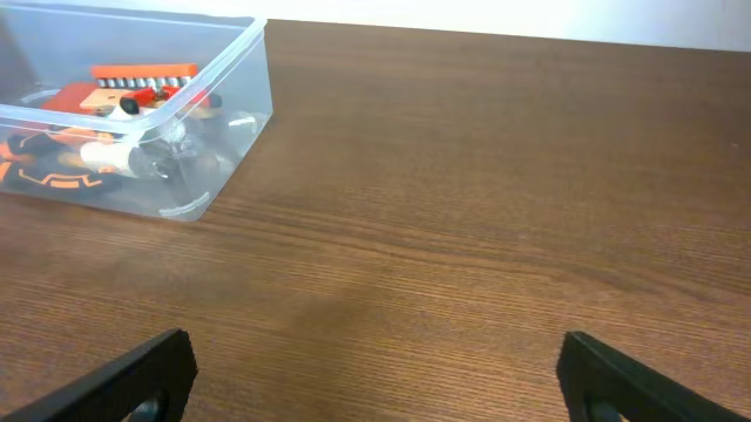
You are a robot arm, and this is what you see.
### Distance of the small box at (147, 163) from the lens?
Roughly 0.256m

### Is the small box located at the right of the gripper, in this picture? Answer yes or no.
No

